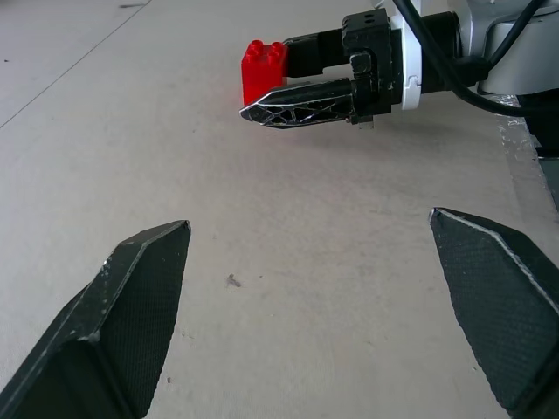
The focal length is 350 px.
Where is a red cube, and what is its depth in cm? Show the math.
Pixel: (261, 65)
Edge pixels: (241, 73), (285, 73)
Apparent size = 285 - 241 = 44 px
Real size ≈ 2.9 cm
Distance = focal length × real size / apparent size = 350 × 2.9 / 44 = 23.1 cm
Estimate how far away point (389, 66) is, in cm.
19.6
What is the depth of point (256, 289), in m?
0.18
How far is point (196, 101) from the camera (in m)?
0.29
